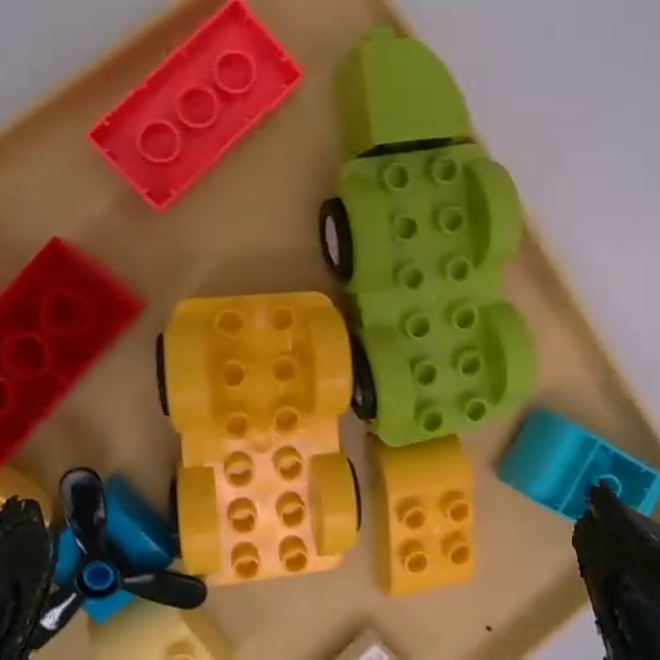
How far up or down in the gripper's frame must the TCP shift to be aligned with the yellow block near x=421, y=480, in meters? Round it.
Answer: down by 0.06 meters
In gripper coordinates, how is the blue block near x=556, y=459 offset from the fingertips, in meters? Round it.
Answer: right by 0.09 meters; down by 0.06 meters; forward by 0.09 meters
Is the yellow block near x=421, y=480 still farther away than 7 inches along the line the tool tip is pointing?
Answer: no
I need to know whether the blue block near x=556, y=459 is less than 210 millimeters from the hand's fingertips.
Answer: yes
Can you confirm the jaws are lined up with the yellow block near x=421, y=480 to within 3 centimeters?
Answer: no
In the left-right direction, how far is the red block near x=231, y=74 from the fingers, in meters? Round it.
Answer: left by 0.02 meters
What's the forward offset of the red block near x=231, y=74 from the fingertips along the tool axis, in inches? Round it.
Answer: approx. 5 inches
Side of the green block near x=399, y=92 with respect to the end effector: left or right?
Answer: right
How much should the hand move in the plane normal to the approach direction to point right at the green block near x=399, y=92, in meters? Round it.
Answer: right by 0.03 meters; up by 0.07 meters
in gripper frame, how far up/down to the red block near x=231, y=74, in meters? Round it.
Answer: up by 0.07 meters
